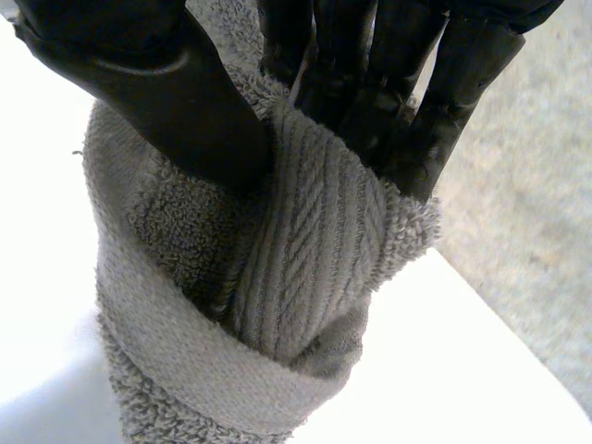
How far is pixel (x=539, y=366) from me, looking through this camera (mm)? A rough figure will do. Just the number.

573

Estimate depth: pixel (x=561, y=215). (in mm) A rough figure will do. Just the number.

546

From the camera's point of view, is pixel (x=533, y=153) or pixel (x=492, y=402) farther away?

pixel (x=533, y=153)

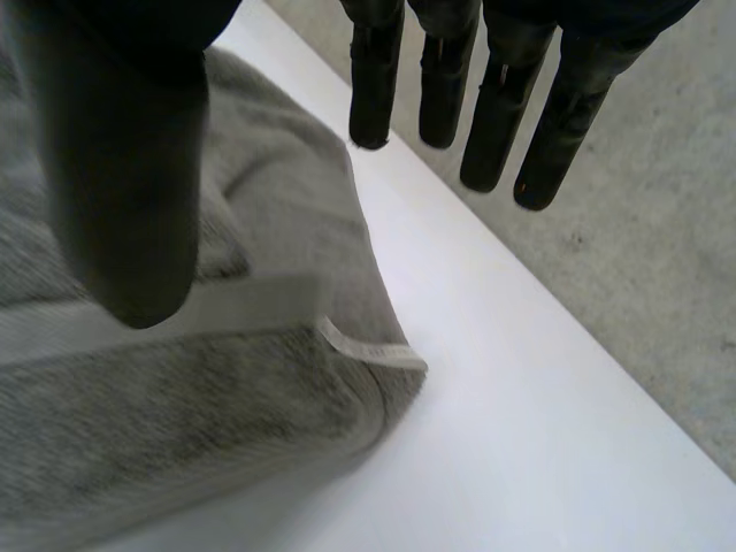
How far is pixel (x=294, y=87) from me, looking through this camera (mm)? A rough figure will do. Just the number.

629

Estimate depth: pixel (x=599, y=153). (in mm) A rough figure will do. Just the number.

570

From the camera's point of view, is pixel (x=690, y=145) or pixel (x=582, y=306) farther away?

pixel (x=582, y=306)

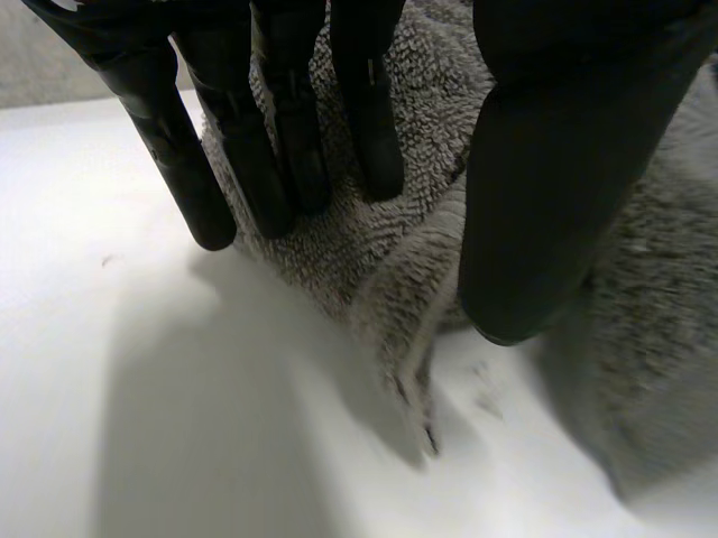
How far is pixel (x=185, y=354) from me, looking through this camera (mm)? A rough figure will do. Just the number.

310

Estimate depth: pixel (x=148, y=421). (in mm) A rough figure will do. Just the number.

276

